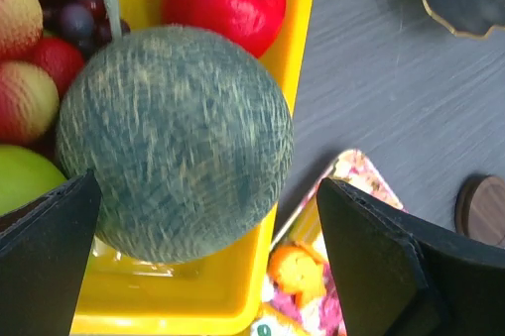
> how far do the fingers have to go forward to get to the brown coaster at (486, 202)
Estimated 12.9 centimetres.
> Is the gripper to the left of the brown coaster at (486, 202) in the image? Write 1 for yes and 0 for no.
1
